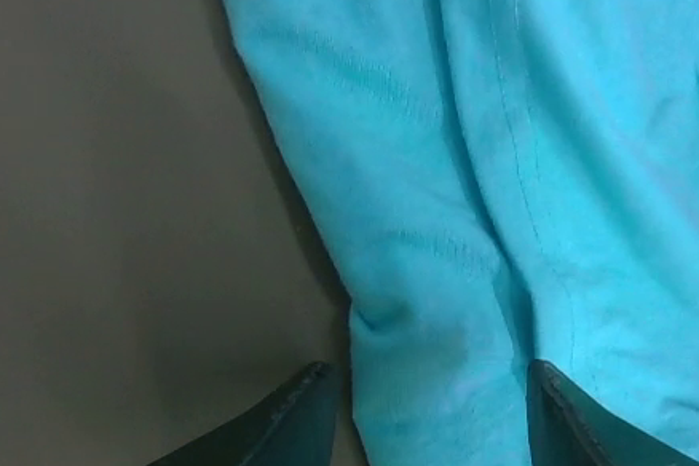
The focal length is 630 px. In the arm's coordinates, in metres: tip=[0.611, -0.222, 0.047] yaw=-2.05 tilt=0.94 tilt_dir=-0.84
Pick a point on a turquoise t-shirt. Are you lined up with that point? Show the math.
Turquoise t-shirt: at (624, 152)
Spot straight below the gripper: (426, 375)
Offset right in the image ≈ 0.048 m
Offset up in the image ≈ 0.055 m
Image right, in the arm's axes = (cos(yaw), sin(yaw)) = (cos(-2.05), sin(-2.05)) = (-0.461, -0.887)
Image up, in the arm's axes = (-sin(yaw), cos(yaw)) = (0.887, -0.461)
Move = offset right × image right + offset up × image up = 0.048 × (-0.461, -0.887) + 0.055 × (0.887, -0.461) = (0.027, -0.068) m
Target = tip + move = (0.611, -0.222) + (0.027, -0.068) = (0.638, -0.290) m
Length of the move = √(0.027² + (-0.068)²) = 0.073 m
Lined up (within 0.02 m)? 0.073 ≥ 0.02, so no
